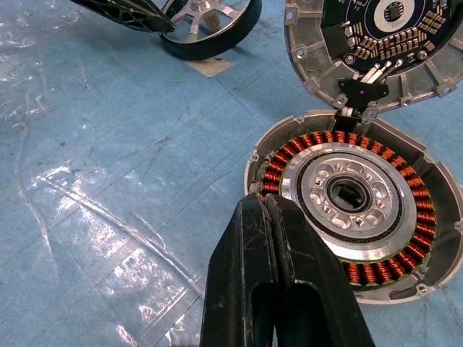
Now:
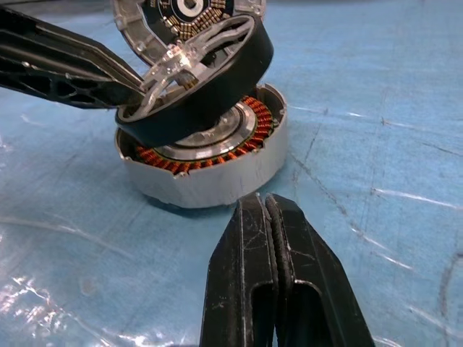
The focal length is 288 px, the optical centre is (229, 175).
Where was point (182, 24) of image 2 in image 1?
[366, 38]
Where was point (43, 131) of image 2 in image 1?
[132, 81]
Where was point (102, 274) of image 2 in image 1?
[193, 330]
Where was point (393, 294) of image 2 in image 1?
out of view
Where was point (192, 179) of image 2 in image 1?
hidden
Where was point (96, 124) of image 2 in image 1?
[194, 96]
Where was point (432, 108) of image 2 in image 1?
out of view
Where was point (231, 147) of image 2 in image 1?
[382, 256]
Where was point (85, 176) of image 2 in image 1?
[179, 175]
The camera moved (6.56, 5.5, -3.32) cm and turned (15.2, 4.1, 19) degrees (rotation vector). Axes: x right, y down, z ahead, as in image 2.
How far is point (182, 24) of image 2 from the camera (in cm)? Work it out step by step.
Same point in image 1: (366, 38)
Lens distortion: small
Corrected for the turn = (366, 38) rotated by (-15.2, -4.1, -19) degrees = (296, 95)
Disparity in x = 296 − 182 = 114 px
Pixels from centre = 296 − 229 = 67 px
Depth = (focal length × move right − pixels from centre × move ahead) / disparity = (288 × 6.56 − 67 × (-3.32)) / 114 = (1889.28 − (-222.44)) / 114 = 2111.72 / 114 = 18.5 cm
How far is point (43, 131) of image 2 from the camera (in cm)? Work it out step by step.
Same point in image 1: (132, 81)
Lens distortion: small
Corrected for the turn = (132, 81) rotated by (-15.2, -4.1, -19) degrees = (100, 197)
Disparity in y = 197 − 131 = 66 px
Pixels from centre = 197 − 175 = 22 px
Depth = (focal length × move down − pixels from centre × move ahead) / disparity = (288 × 5.5 − 22 × (-3.32)) / 66 = (1584 − (-73.04)) / 66 = 1657.04 / 66 = 25.1 cm
